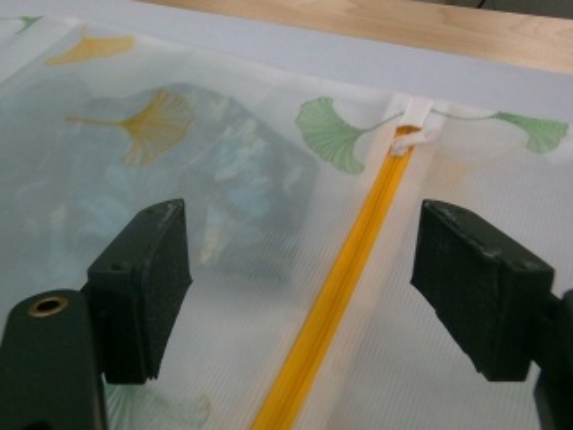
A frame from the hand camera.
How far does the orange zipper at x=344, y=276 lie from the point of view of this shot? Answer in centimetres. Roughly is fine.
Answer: 15 centimetres
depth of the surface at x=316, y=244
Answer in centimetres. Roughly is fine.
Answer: 16 centimetres
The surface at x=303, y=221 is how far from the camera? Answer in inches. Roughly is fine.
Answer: 7 inches
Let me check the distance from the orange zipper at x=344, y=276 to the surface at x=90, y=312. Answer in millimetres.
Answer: 104 millimetres
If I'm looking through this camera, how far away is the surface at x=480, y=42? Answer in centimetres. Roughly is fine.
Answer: 26 centimetres
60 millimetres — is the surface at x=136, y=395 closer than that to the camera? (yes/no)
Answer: no
